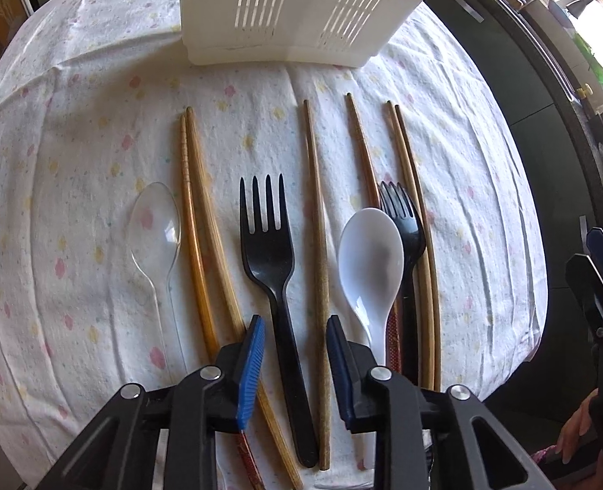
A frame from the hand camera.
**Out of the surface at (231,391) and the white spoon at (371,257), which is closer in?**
the surface at (231,391)

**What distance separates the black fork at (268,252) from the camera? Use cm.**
roughly 13.1cm

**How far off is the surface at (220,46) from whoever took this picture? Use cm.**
roughly 12.3cm

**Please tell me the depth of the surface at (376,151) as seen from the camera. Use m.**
roughly 0.161m

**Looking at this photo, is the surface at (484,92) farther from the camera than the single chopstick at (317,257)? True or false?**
true

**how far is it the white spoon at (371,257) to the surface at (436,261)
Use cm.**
roughly 6.3cm

